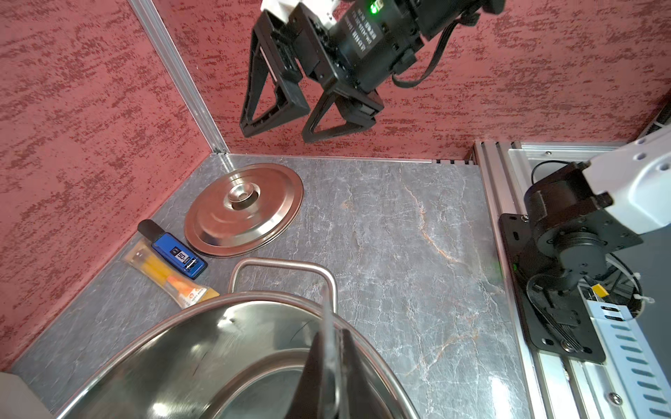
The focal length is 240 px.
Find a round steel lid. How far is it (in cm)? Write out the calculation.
Position in the image: (245, 208)
Endpoints: (187, 239), (300, 180)
Apparent size = √((300 − 187)² + (239 − 180)²) = 127 px
Actual size ≈ 26.1 cm
Distance from the camera = focal length × actual size / apparent size = 240 × 26.1 / 127 = 49.3 cm
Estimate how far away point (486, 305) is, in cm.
32.0
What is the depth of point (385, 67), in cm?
18.3
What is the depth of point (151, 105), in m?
0.562
